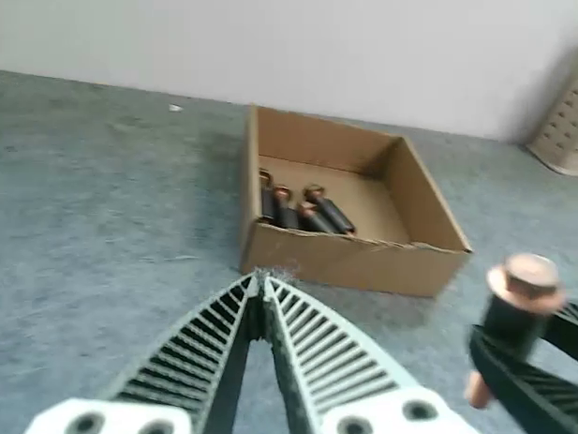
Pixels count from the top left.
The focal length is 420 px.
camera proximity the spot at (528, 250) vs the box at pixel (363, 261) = the box at pixel (363, 261)
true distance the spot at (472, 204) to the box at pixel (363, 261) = 0.212 metres
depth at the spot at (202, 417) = 0.078 metres
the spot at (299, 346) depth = 0.097 metres
